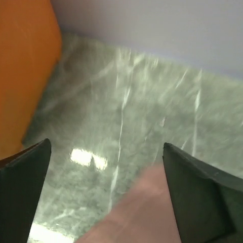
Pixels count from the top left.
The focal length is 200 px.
Operator: Give me the depth of the pink cloth at pixel (145,212). [cm] Leave out the unit.
Robot: 24.7
Operator: How much further from the lens than pixel (221,20) is pixel (144,119) (cm)? Leave out the unit.
Robot: 6.6
Operator: What's the camera depth reading for pixel (194,185) (cm)? Leave out the unit.
Robot: 9.2
